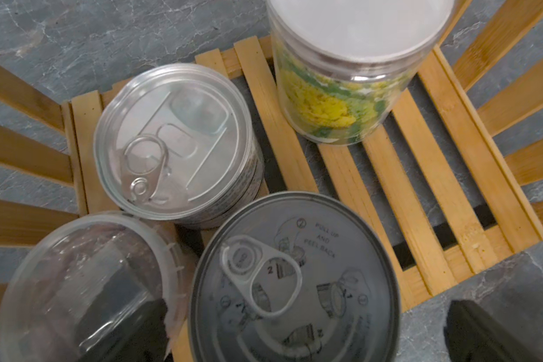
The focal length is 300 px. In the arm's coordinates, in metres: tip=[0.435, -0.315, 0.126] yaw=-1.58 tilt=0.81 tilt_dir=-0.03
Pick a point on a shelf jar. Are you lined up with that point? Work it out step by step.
Shelf jar: pixel (355, 2)
Going straight down, the gripper lands at: (302, 315)
Error right in the image ≈ 0.022 m
Error up in the image ≈ 0.111 m
Image right, in the arm's axes = (cos(yaw), sin(yaw)) = (cos(-1.58), sin(-1.58)) = (-0.009, -1.000)
Image up, in the arm's axes = (-sin(yaw), cos(yaw)) = (1.000, -0.009)
Move = error right · image right + error up · image up = 0.022 · (-0.009, -1.000) + 0.111 · (1.000, -0.009) = (0.111, -0.023) m
New position = tip + move = (0.435, -0.315) + (0.111, -0.023) = (0.546, -0.338) m
Length of the move = √(0.111² + (-0.023)²) = 0.113 m
Lined up (within 0.02 m)? 0.113 ≥ 0.02, so no
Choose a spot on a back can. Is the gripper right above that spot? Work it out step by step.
Back can: pixel (173, 140)
Going straight down, the gripper lands at: (302, 315)
Error right in the image ≈ -0.063 m
Error up in the image ≈ 0.069 m
Image right, in the arm's axes = (cos(yaw), sin(yaw)) = (cos(-1.58), sin(-1.58)) = (-0.009, -1.000)
Image up, in the arm's axes = (-sin(yaw), cos(yaw)) = (1.000, -0.009)
Move = error right · image right + error up · image up = -0.063 · (-0.009, -1.000) + 0.069 · (1.000, -0.009) = (0.070, 0.062) m
New position = tip + move = (0.435, -0.315) + (0.070, 0.062) = (0.505, -0.253) m
Length of the move = √(0.070² + 0.062²) = 0.094 m
Lined up (within 0.02 m)? 0.094 ≥ 0.02, so no
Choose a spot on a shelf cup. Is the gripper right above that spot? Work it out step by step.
Shelf cup: pixel (81, 300)
Going straight down, the gripper lands at: (302, 315)
Error right in the image ≈ -0.090 m
Error up in the image ≈ 0.002 m
Image right, in the arm's axes = (cos(yaw), sin(yaw)) = (cos(-1.58), sin(-1.58)) = (-0.009, -1.000)
Image up, in the arm's axes = (-sin(yaw), cos(yaw)) = (1.000, -0.009)
Move = error right · image right + error up · image up = -0.090 · (-0.009, -1.000) + 0.002 · (1.000, -0.009) = (0.003, 0.090) m
New position = tip + move = (0.435, -0.315) + (0.003, 0.090) = (0.438, -0.225) m
Length of the move = √(0.003² + 0.090²) = 0.090 m
Lined up (within 0.02 m)? 0.090 ≥ 0.02, so no
